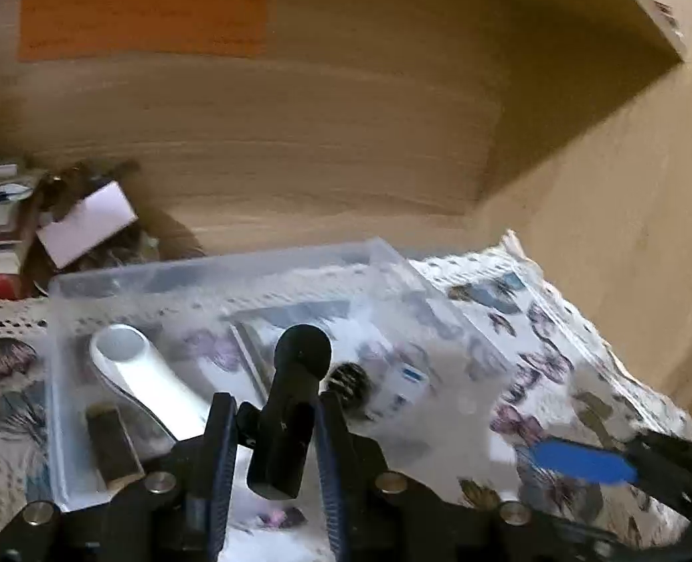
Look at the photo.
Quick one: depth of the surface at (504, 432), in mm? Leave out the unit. 292
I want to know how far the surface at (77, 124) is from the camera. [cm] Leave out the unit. 26.0
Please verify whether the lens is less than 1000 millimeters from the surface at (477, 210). yes
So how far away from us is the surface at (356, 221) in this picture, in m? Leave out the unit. 0.465
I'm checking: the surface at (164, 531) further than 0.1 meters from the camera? no
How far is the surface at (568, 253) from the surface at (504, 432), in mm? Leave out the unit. 230
